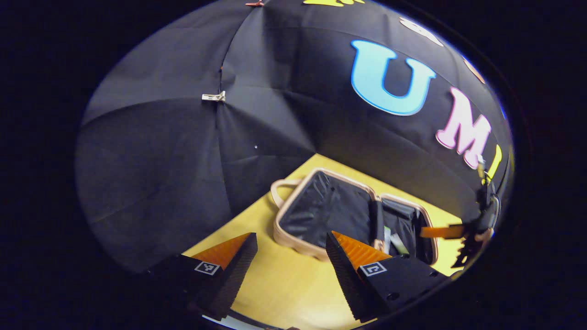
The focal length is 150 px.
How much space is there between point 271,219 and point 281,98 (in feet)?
1.63

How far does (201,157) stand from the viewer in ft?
1.51

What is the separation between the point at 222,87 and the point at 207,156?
292mm

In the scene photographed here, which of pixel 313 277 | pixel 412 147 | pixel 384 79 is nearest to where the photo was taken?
pixel 313 277

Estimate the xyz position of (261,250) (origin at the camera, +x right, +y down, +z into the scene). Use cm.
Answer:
(-6.7, 19.7, 26.0)

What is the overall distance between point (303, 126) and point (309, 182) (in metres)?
0.32

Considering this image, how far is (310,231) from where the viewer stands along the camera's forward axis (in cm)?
27.8

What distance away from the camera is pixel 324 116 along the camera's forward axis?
532 millimetres

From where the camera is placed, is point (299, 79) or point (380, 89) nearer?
point (380, 89)

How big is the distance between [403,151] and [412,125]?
129 mm

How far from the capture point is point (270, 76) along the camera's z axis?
0.46 m

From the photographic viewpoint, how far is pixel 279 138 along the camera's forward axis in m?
0.61

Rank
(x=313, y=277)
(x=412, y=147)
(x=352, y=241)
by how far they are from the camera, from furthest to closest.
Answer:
(x=412, y=147) → (x=313, y=277) → (x=352, y=241)

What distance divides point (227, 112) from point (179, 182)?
0.34 metres

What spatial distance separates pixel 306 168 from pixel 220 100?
17.35 inches

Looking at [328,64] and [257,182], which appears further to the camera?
[257,182]

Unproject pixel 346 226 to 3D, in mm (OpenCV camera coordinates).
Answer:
(124, 154, 300)

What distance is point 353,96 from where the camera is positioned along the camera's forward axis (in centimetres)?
42.5

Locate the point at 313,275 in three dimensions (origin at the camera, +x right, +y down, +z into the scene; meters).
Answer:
(0.044, 0.255, 0.228)

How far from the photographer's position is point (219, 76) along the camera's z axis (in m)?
0.38

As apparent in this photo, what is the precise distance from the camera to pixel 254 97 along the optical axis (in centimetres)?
48.1

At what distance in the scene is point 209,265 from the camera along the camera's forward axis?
0.06m

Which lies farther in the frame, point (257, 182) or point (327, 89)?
point (257, 182)
